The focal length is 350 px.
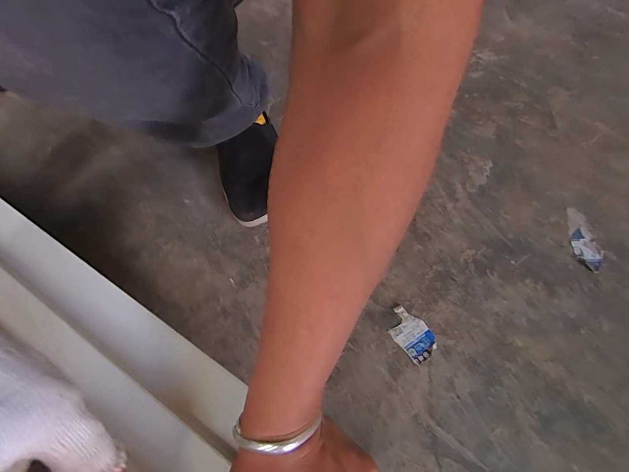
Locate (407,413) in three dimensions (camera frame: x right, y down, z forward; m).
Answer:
(0.108, 0.206, 0.403)

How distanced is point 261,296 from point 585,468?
0.418m

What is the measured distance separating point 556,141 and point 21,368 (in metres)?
0.733

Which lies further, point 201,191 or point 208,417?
point 201,191

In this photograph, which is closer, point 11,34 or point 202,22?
point 11,34

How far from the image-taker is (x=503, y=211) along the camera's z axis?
52.3cm

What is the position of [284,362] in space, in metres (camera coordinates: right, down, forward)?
(-0.018, 0.075, 0.205)

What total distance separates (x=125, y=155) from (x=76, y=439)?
18.87 inches

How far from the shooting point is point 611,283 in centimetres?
48.1

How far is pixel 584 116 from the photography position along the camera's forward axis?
61.4 cm

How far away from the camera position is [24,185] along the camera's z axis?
1.704 ft

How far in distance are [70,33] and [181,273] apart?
355mm

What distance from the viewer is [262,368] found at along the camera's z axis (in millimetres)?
216

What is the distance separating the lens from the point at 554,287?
478 millimetres

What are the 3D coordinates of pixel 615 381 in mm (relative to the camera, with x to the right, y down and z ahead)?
(373, 181, 431)

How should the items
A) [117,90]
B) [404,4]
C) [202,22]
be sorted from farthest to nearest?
[202,22] > [117,90] > [404,4]

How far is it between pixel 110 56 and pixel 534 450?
52.8 centimetres

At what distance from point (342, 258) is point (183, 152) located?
0.464m

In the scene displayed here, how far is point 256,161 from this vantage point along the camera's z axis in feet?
1.580

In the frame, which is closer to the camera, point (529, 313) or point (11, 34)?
point (11, 34)

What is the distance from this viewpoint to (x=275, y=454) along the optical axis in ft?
0.725

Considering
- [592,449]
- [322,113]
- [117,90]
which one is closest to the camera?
[322,113]

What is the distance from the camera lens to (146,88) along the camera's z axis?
206mm
